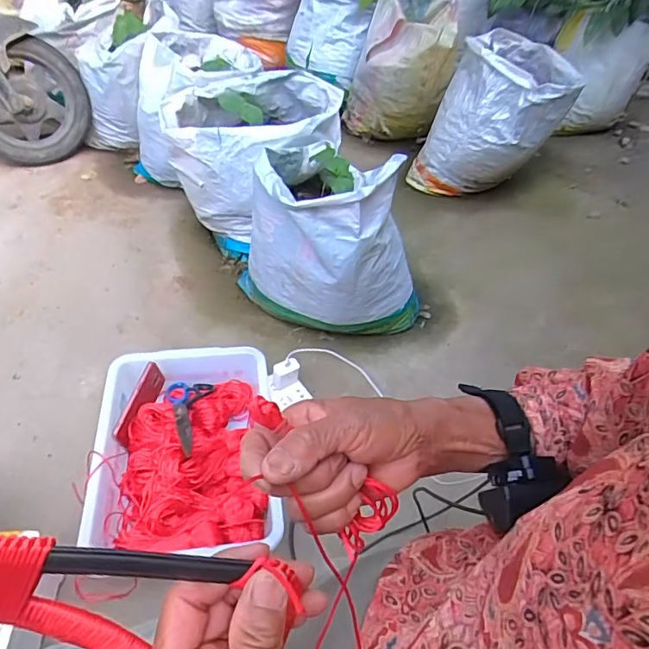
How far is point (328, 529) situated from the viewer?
30.5cm

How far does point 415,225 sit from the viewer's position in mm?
1536

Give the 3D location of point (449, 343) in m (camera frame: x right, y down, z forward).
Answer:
(0.313, 0.049, 1.225)

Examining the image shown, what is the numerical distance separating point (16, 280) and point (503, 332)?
1261 millimetres

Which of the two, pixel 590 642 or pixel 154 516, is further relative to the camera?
pixel 154 516

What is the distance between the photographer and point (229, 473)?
84.0cm

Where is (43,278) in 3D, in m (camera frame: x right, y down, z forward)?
(-0.730, -0.120, 1.269)

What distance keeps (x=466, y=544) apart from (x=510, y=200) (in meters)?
1.535

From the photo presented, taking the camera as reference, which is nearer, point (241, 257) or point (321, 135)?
point (321, 135)

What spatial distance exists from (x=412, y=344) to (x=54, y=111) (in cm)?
143.2

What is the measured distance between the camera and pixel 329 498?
0.984 feet

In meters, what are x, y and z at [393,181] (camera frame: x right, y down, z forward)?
(0.139, -0.287, 0.980)

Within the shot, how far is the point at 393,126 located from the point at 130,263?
1.147 meters

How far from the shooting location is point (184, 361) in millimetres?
1005

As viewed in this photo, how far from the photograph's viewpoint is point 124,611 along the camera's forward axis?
0.731 m

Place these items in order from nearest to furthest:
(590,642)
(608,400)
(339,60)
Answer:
1. (590,642)
2. (608,400)
3. (339,60)

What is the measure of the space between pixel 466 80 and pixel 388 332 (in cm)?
88.5

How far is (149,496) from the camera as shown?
30.99 inches

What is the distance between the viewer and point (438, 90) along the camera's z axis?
1804 millimetres

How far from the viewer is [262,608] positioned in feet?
0.733

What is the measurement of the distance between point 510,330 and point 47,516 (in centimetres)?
113.5

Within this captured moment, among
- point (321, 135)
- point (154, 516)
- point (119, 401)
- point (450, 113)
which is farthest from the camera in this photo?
point (450, 113)

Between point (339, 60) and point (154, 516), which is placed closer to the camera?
point (154, 516)
